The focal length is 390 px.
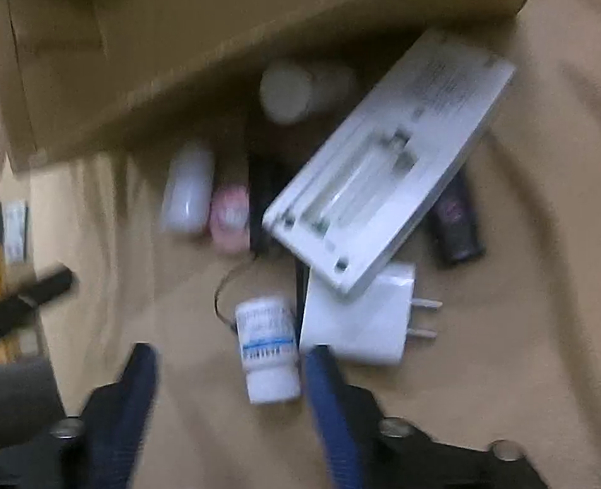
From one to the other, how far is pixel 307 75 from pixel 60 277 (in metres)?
0.178

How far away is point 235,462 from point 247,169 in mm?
171

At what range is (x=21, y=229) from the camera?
1371 mm

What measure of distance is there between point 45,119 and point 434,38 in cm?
24.9

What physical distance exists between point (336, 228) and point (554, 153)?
102mm

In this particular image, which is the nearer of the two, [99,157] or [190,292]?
[190,292]

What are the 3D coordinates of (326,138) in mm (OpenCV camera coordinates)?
(14, -52, 189)

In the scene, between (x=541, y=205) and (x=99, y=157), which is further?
(x=99, y=157)

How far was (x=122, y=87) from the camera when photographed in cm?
26.3

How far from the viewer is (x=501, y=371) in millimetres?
142

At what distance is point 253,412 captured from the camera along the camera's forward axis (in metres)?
0.200

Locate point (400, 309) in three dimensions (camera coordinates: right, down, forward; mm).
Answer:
(40, 25, 150)

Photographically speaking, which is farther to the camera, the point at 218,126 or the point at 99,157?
the point at 99,157

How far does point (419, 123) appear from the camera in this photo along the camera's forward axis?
14.8 centimetres

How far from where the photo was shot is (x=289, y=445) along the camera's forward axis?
187 mm

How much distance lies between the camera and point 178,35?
229mm

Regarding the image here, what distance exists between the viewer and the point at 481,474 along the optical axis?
0.068 meters

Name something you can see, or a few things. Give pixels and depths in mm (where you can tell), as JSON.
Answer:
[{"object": "small white pill bottle", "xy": [267, 349], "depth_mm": 173}, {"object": "white charger plug", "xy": [362, 318], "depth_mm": 154}, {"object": "box", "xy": [298, 2]}, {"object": "white-capped bottle", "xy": [298, 90], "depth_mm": 158}, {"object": "white remote", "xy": [387, 172], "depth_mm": 147}, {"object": "black tube", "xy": [456, 223], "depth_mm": 150}]
